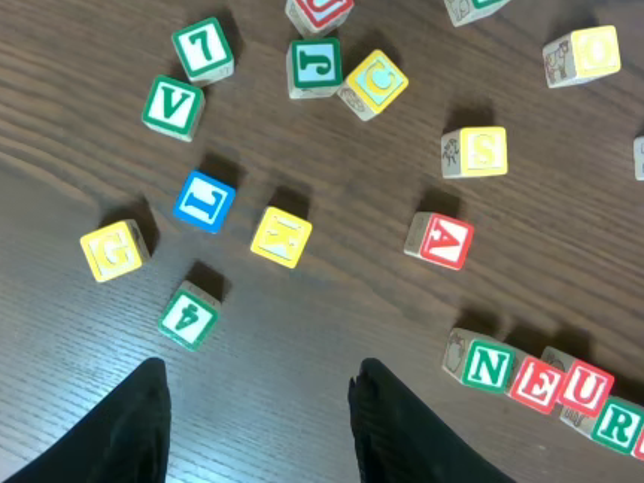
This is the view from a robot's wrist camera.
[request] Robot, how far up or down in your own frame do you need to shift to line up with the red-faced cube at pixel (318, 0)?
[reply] up 60 mm
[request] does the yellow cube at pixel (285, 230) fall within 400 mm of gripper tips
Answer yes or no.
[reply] yes
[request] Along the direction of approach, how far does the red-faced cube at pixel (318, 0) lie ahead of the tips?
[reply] 254 mm
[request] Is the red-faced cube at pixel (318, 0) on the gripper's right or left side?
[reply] right
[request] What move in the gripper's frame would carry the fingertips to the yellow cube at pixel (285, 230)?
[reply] right 18 mm, down 68 mm and forward 194 mm
